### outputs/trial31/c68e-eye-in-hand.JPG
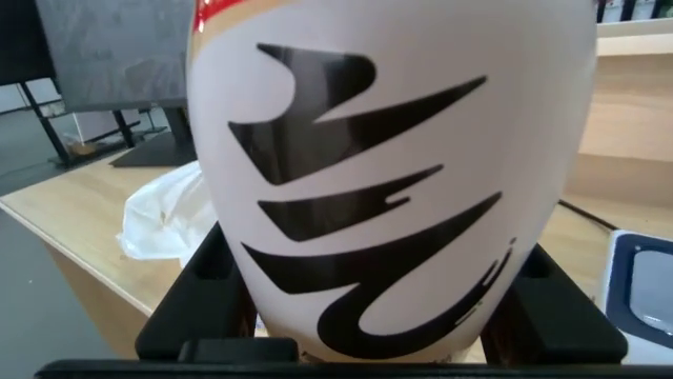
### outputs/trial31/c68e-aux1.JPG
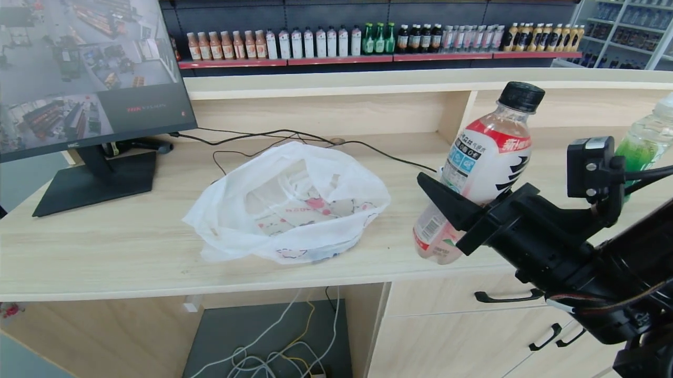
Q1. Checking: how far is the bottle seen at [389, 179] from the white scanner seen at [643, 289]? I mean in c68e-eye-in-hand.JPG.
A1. About 26 cm.

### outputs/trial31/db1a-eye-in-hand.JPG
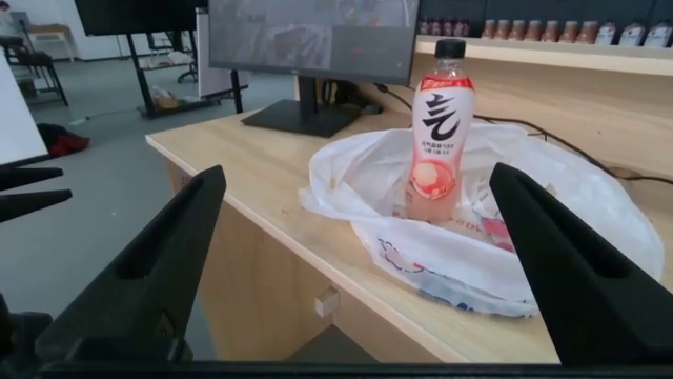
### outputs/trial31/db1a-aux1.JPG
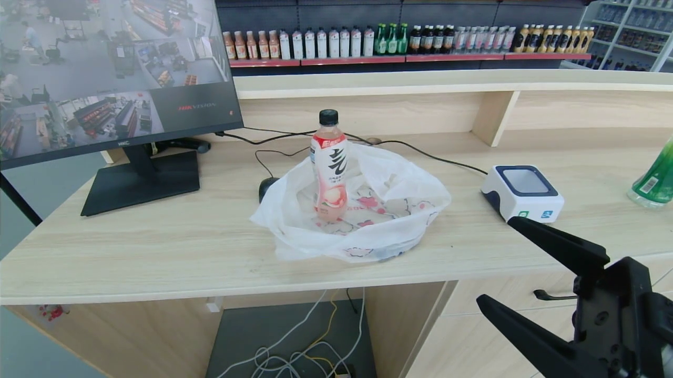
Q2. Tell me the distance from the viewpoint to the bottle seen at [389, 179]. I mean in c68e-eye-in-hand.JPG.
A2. Somewhere near 5 cm.

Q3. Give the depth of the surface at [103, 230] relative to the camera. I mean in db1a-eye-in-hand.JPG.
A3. The surface at [103, 230] sits about 205 cm away.

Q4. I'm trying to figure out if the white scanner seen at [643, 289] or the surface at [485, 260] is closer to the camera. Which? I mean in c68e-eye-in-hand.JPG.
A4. The surface at [485, 260].

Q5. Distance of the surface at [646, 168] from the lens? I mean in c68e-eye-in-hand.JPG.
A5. I'd estimate 46 cm.

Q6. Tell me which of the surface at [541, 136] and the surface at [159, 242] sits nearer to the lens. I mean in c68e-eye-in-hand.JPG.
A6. the surface at [541, 136]

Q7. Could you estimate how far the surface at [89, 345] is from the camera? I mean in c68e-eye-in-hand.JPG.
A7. Looks like 148 cm.

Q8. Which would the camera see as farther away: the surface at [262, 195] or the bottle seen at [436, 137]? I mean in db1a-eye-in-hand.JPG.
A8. The surface at [262, 195] is farther.

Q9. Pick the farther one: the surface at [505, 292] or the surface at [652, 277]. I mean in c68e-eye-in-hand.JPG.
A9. The surface at [652, 277] is the more distant one.

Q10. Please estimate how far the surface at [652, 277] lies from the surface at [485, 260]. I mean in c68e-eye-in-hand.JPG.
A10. About 24 cm.

